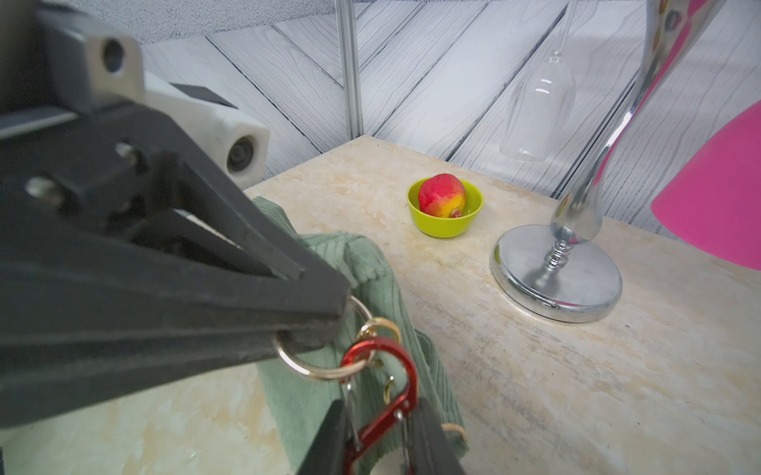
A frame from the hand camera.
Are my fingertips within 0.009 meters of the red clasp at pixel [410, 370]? No
